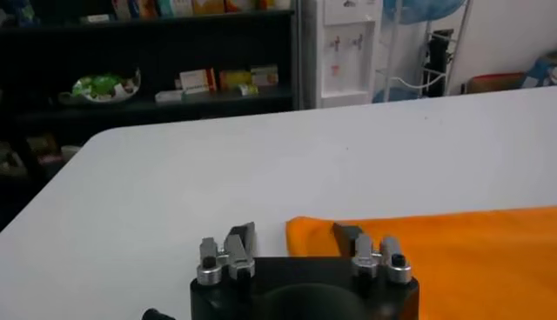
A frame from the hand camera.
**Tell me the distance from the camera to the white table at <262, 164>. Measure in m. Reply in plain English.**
The depth is 0.32 m.

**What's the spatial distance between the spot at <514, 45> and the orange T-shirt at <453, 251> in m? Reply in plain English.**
roughly 2.17 m

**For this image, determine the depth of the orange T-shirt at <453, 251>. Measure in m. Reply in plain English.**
Approximately 0.21 m.

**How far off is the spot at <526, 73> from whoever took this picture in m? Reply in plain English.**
I'd estimate 1.81 m.

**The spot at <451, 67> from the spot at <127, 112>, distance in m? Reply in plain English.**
~1.62 m

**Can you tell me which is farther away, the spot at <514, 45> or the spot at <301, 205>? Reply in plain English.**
The spot at <514, 45>, I'd say.

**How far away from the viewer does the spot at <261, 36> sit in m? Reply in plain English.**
Depth: 1.50 m.

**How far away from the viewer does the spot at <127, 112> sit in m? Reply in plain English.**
Looks like 1.38 m.

